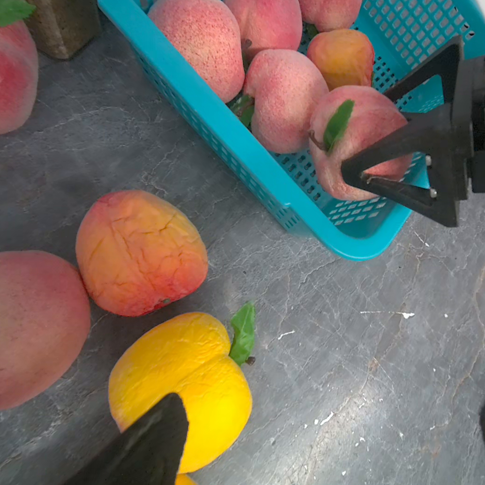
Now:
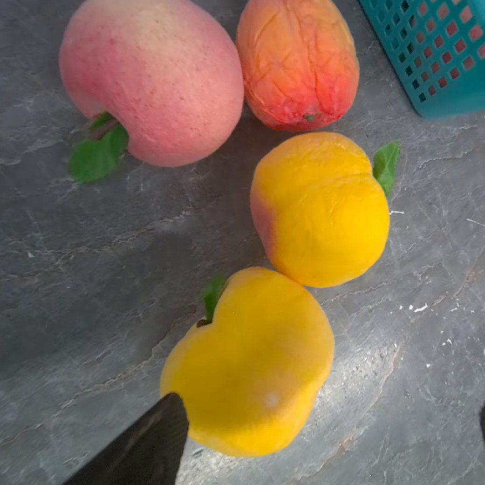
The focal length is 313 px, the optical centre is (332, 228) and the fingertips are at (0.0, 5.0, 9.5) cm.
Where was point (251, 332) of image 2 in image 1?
out of view
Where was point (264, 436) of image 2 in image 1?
out of view
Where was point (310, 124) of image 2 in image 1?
[167, 304]
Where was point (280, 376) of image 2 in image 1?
out of view
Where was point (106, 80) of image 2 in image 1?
out of view
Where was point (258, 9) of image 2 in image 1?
[86, 235]
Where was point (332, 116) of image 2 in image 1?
[186, 294]
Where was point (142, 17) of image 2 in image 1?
out of view
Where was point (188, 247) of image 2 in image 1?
[62, 457]
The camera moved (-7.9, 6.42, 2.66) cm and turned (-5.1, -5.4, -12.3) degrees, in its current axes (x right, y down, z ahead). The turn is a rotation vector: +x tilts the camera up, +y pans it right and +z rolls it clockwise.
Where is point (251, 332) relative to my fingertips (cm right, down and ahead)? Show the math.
Same point in image 1: out of view, so can't triangulate
Estimated depth ≈ 12.7 cm
Right of the camera ≈ -3.3 cm
Down from the camera ≈ 3.9 cm
From the fingertips = (right, down, depth) - fingertips = (-3.3, 3.9, 12.7) - (0.0, 5.0, 9.5) = (-3.3, -1.1, 3.2) cm
Between the fingers? no
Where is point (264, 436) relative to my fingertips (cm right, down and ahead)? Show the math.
Same point in image 1: out of view, so can't triangulate
Estimated depth ≈ 12.5 cm
Right of the camera ≈ -2.7 cm
Down from the camera ≈ 7.8 cm
From the fingertips = (right, down, depth) - fingertips = (-2.7, 7.8, 12.5) - (0.0, 5.0, 9.5) = (-2.7, 2.8, 3.0) cm
Between the fingers? no
